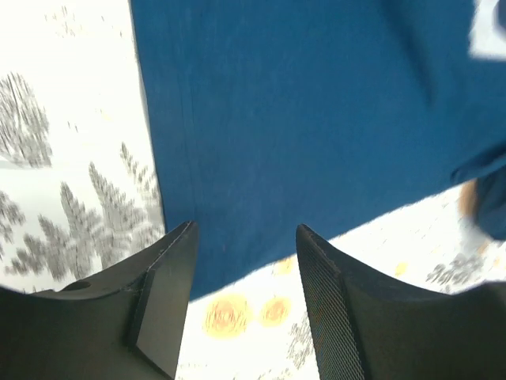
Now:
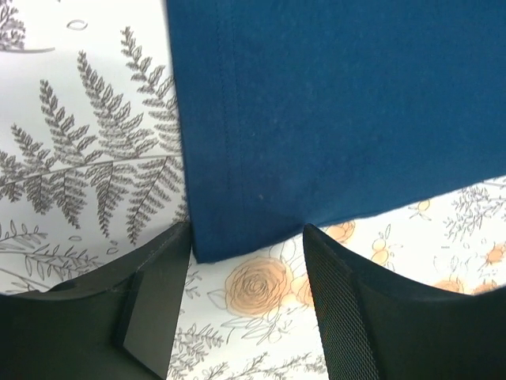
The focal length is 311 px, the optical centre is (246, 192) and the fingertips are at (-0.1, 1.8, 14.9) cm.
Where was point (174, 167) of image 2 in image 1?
[158, 233]
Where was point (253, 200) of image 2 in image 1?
[218, 250]
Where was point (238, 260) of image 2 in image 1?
[210, 298]
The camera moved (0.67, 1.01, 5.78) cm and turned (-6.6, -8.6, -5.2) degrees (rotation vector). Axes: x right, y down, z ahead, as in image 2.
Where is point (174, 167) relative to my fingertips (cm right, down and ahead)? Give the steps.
Same point in image 1: (158, 233)
Lens distortion: small
Without the rotation = (158, 233) rotated by (6.6, 8.6, 5.2) degrees = (206, 190)
Shift in x = 206 - 174 = 32 px
Pixels from centre = 206 - 246 = -40 px
Depth = (focal length * move right - pixels from centre * move ahead) / shift = (311 * 0.67 - (-40) * 5.78) / 32 = (208.37 - (-231.2)) / 32 = 439.57 / 32 = 13.7 cm
Right of the camera = (x - centre x) * depth / focal length = (174 - 246) * 13.7 / 311 = -3.2 cm
Down from the camera = (y - centre y) * depth / focal length = (167 - 192) * 13.7 / 311 = -1.1 cm
From the fingertips = (right, down, depth) - fingertips = (-3.2, -1.1, 13.7) - (-0.1, 1.8, 14.9) = (-3.1, -2.9, -1.2) cm
Is that point where the fingertips would close? no
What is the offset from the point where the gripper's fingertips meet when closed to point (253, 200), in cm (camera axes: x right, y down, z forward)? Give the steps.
Same point in image 1: (218, 250)
Lens distortion: small
Without the rotation = (218, 250) rotated by (6.6, 8.6, 5.2) degrees = (261, 213)
Shift in y = 213 - 200 = 13 px
Pixels from centre = 213 - 192 = 21 px
Depth = (focal length * move down - pixels from centre * move ahead) / shift = (311 * 1.01 - 21 * 5.78) / 13 = (314.11 - 121.38) / 13 = 192.73 / 13 = 14.8 cm
Right of the camera = (x - centre x) * depth / focal length = (253 - 246) * 14.8 / 311 = 0.3 cm
Down from the camera = (y - centre y) * depth / focal length = (200 - 192) * 14.8 / 311 = 0.4 cm
From the fingertips = (right, down, depth) - fingertips = (0.3, 0.4, 14.8) - (-0.1, 1.8, 14.9) = (0.4, -1.4, -0.1) cm
Is that point where the fingertips would close? maybe
